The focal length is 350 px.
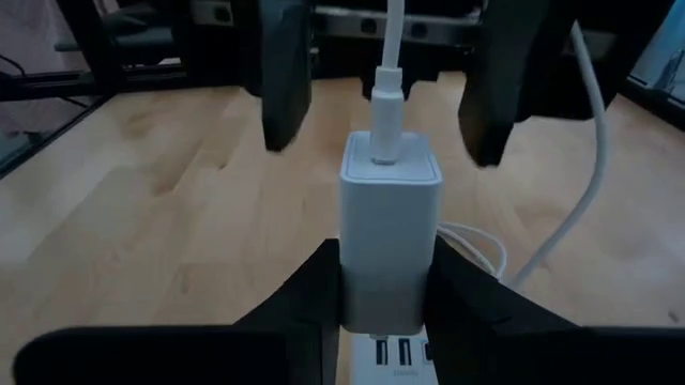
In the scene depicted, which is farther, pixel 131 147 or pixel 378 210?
pixel 131 147

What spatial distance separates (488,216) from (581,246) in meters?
0.064

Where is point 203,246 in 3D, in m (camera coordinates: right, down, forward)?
(-0.108, 0.039, 0.263)

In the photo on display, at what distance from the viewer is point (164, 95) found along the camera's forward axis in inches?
20.60

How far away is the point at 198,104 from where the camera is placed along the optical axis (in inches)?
19.08

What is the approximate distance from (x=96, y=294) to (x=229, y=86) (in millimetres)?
379

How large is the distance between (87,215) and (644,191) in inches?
18.48

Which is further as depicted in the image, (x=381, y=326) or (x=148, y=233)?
(x=148, y=233)

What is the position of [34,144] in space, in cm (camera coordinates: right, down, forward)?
(-37.3, -5.9, 41.2)

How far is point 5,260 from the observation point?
0.263 m

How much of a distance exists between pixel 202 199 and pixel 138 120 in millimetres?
232

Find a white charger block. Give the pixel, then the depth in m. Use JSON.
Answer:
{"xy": [387, 229], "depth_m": 0.079}

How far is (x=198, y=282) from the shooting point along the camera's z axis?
0.235 m

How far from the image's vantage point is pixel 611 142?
34.4cm

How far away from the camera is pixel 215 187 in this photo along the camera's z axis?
324 millimetres

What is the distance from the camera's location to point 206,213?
0.294 m

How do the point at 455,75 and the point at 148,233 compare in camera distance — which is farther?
the point at 455,75

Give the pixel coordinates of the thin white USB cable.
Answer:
(600, 160)

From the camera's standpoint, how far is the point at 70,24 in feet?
1.597
